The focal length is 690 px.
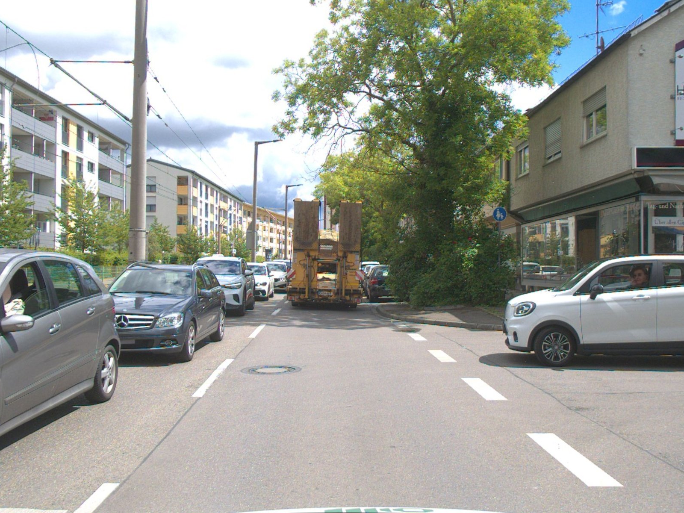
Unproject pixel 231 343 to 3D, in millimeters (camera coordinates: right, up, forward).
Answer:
(-2141, -1613, 13410)

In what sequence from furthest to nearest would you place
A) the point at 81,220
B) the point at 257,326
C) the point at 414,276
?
the point at 81,220, the point at 414,276, the point at 257,326

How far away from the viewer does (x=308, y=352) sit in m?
12.2

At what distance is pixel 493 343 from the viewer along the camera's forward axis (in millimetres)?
13270

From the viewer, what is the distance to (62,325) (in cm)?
633

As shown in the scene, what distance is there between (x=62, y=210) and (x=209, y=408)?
55325 millimetres

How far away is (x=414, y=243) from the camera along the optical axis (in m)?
22.5

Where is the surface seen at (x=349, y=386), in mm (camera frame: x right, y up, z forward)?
(97, -1593, 8872)

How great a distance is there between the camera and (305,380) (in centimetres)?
923

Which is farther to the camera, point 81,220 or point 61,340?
point 81,220

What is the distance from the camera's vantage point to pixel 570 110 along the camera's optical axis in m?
20.9

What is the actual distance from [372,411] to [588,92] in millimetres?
15058

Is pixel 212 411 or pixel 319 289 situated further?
pixel 319 289

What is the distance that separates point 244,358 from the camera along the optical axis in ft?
37.5

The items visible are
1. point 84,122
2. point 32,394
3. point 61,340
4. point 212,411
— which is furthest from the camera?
point 84,122

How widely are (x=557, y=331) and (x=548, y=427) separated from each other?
3.89 meters

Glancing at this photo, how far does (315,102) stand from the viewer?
23341 millimetres

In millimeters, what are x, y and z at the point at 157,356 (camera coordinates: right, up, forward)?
(-2703, -1396, 10117)

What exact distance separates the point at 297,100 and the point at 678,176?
1233 cm

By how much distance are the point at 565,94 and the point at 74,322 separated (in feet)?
60.5

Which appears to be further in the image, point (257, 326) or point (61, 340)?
point (257, 326)

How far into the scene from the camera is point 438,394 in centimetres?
815

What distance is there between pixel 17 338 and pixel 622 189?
630 inches
